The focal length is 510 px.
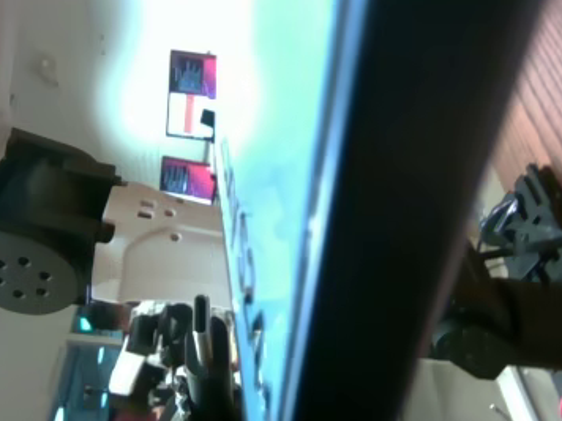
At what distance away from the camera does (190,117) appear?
11.130 feet

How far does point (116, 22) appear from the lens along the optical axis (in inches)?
138.40

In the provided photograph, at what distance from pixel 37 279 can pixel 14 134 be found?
0.301 ft

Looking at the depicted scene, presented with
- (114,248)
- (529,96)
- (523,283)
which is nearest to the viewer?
(114,248)

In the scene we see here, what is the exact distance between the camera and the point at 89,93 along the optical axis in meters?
3.767

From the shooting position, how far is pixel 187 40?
355.2 cm

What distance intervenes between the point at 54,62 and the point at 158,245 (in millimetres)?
3899

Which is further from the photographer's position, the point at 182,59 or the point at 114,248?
the point at 182,59

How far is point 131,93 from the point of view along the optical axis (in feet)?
12.254

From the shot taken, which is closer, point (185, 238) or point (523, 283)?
point (185, 238)

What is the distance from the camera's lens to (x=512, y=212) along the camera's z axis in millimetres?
479

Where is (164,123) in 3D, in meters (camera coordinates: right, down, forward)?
(-0.820, -0.608, 3.573)

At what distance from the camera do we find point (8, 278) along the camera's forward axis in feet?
0.876

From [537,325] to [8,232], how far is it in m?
0.332

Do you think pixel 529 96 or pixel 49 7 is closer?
pixel 529 96

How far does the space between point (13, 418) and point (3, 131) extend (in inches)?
172.65

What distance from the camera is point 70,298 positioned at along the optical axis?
0.912 ft

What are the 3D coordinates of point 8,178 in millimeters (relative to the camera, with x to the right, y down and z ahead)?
(-157, -18, 282)

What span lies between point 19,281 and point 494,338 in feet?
0.953

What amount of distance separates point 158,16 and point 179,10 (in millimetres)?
152

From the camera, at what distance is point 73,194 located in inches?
11.47

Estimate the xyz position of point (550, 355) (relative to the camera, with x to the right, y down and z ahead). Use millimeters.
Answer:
(180, 98, 358)

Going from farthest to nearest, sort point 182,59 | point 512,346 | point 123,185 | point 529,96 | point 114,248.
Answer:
point 182,59, point 529,96, point 512,346, point 123,185, point 114,248
